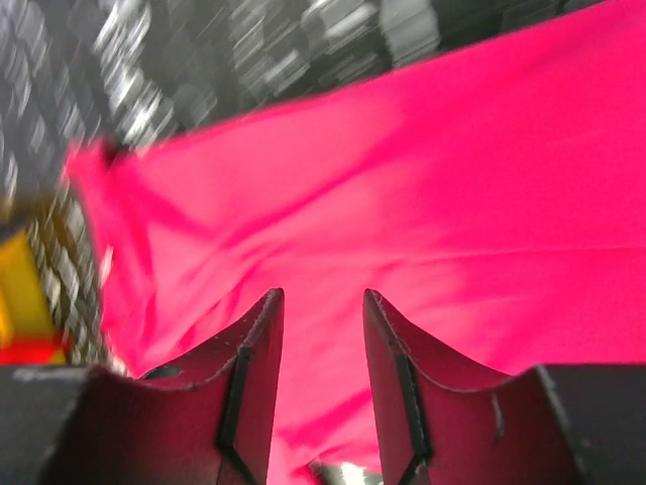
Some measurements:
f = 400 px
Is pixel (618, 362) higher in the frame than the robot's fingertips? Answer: No.
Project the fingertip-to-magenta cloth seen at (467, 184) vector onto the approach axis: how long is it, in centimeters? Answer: 9.9 centimetres.
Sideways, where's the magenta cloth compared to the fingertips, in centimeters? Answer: Right: 8.6 centimetres.
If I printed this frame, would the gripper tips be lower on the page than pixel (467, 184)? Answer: Yes.
